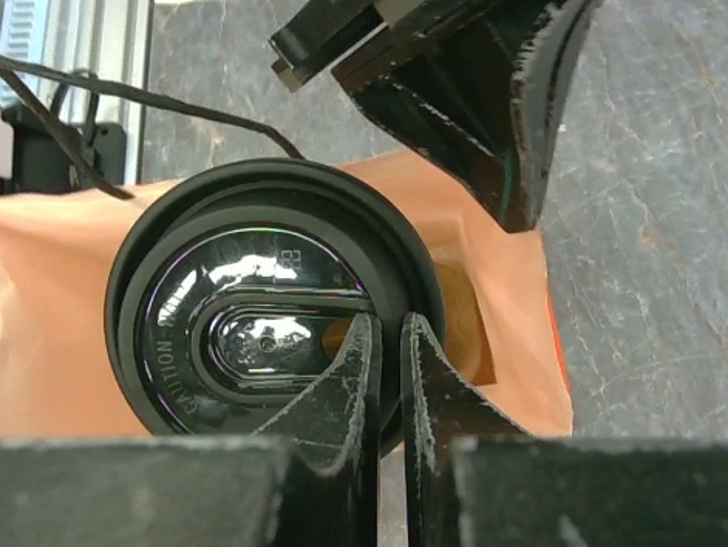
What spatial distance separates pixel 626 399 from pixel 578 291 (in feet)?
0.31

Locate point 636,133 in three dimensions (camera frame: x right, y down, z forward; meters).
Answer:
(0.254, -0.130, 0.541)

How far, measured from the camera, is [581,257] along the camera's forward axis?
0.51 metres

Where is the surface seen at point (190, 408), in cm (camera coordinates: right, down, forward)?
(-4.2, 3.3, 15.2)

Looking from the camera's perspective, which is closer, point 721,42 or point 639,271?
point 639,271

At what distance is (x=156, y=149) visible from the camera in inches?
21.03

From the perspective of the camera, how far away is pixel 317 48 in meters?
0.16

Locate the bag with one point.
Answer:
[19, 323]

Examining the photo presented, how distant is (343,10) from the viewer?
143mm

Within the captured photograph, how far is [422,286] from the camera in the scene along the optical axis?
0.15 m

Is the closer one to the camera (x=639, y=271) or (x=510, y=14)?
(x=510, y=14)

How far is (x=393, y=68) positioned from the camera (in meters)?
0.17

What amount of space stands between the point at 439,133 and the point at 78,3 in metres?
0.51

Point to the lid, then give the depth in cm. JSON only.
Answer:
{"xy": [243, 300], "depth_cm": 14.4}

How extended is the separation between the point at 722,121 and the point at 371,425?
0.59 m

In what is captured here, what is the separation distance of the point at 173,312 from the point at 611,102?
51.8 cm

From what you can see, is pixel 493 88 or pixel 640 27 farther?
pixel 640 27

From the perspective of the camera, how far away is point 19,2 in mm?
567

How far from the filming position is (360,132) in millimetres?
539
